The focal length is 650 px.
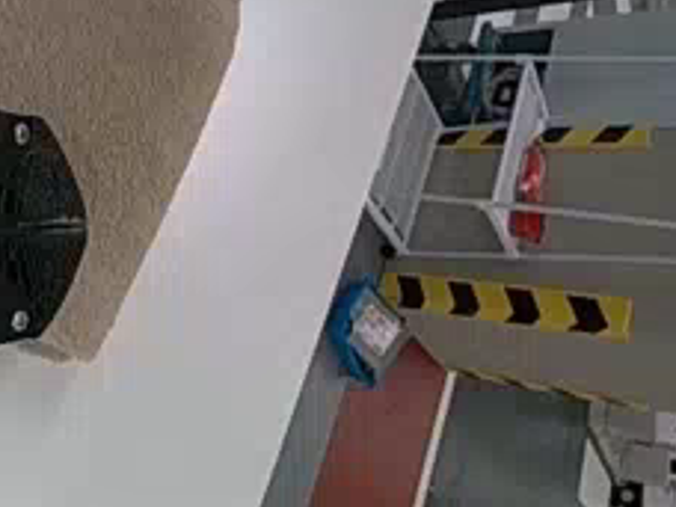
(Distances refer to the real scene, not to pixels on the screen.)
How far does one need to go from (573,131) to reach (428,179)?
0.518 metres

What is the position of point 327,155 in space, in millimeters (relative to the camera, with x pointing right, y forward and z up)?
(-8, 433, 66)

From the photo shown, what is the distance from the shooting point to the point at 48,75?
9.25 inches

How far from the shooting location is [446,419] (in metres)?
2.975

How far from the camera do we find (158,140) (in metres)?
0.275

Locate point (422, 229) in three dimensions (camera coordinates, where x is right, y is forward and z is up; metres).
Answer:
(0.289, 2.267, 0.085)

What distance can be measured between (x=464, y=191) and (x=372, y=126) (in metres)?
1.848

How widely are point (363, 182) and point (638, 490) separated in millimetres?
8663

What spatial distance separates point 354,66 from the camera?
455mm

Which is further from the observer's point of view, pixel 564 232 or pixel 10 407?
pixel 564 232

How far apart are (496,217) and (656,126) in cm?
73.0

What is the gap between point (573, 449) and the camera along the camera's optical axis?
546.6 centimetres

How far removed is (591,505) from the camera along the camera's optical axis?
6.334 m

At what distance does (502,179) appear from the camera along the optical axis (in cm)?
183.5

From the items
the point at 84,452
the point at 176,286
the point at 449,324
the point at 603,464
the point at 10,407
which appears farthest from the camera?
the point at 603,464

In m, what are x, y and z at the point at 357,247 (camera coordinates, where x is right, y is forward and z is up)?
(0.058, 2.111, 0.021)

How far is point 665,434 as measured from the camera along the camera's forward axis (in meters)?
6.970

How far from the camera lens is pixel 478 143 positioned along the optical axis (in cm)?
235.5

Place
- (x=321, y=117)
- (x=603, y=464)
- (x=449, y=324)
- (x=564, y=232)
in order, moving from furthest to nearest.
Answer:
(x=603, y=464) > (x=449, y=324) > (x=564, y=232) > (x=321, y=117)

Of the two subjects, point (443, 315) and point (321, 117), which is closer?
point (321, 117)

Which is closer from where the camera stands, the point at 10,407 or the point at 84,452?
the point at 10,407

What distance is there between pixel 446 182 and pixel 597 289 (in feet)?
2.130

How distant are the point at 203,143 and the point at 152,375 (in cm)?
12.0
